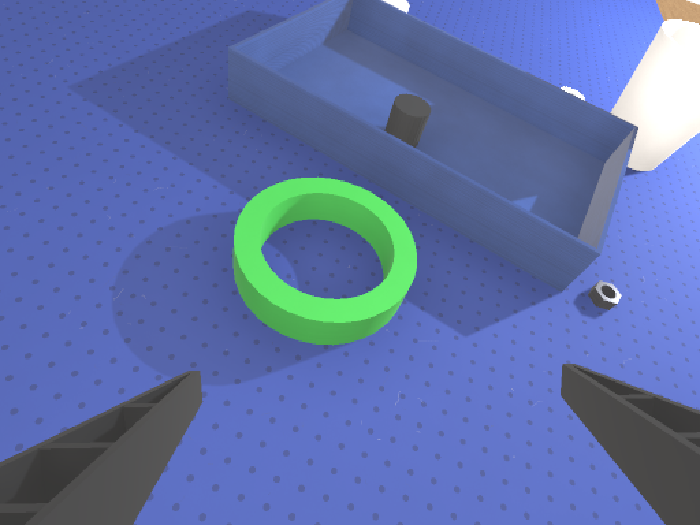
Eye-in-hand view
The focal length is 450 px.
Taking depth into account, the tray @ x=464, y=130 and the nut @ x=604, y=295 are 176 millimetres apart.
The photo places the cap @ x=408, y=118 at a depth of 332 millimetres.
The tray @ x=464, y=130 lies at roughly 387 millimetres from the camera.
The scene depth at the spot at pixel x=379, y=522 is 196 millimetres.
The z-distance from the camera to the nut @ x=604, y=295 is 295 millimetres.
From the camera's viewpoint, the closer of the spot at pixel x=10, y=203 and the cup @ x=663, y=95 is the spot at pixel x=10, y=203.
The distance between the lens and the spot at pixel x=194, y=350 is 225 millimetres.
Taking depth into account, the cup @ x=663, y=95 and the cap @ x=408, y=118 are 209 millimetres apart.
